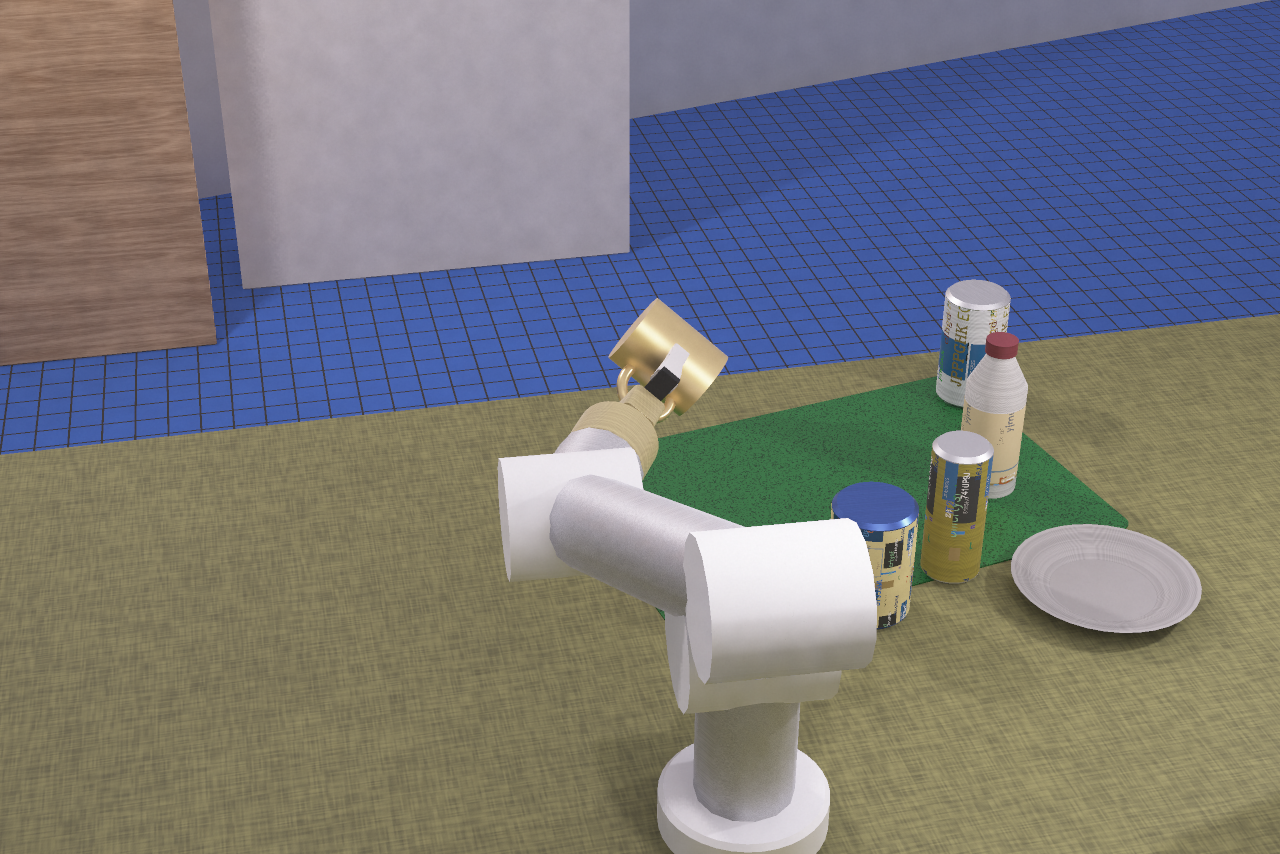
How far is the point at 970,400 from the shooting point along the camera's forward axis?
1.711m

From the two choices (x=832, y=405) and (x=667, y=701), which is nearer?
(x=667, y=701)

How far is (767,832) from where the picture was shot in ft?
4.285

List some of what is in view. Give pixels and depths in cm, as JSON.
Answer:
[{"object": "bottle", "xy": [998, 408], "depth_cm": 169.6}, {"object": "can", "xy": [956, 506], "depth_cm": 157.9}]

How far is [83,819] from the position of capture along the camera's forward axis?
1364 millimetres

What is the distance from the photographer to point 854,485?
1.562 m

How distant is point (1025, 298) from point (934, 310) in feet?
0.624

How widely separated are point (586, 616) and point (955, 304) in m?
0.533

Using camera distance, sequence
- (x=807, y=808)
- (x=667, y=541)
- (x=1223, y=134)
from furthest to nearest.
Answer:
(x=1223, y=134) > (x=807, y=808) > (x=667, y=541)

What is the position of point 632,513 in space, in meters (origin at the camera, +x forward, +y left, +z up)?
(1.299, 0.005, -0.062)

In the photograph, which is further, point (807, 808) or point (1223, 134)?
point (1223, 134)

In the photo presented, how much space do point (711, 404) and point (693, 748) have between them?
586 millimetres

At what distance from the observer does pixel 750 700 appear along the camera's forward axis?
124.8cm

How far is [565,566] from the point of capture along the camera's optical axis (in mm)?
1407

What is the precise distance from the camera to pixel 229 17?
324.0cm

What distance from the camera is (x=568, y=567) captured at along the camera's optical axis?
1.408m

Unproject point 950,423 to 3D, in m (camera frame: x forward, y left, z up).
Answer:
(1.869, -0.320, 0.004)

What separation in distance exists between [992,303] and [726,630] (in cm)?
81.0
